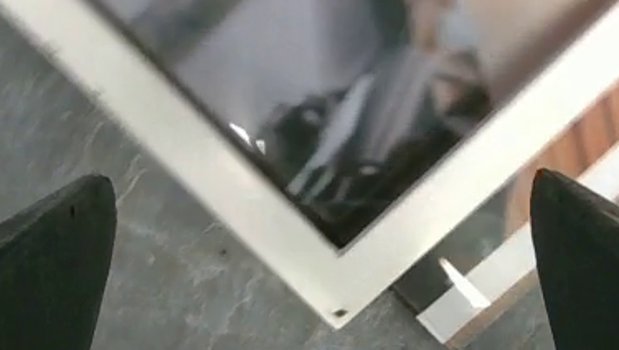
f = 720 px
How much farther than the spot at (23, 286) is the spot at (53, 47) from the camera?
0.143 m
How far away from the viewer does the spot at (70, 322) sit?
0.127 m
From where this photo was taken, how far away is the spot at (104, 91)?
0.252 m
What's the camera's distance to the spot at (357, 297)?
0.267 m
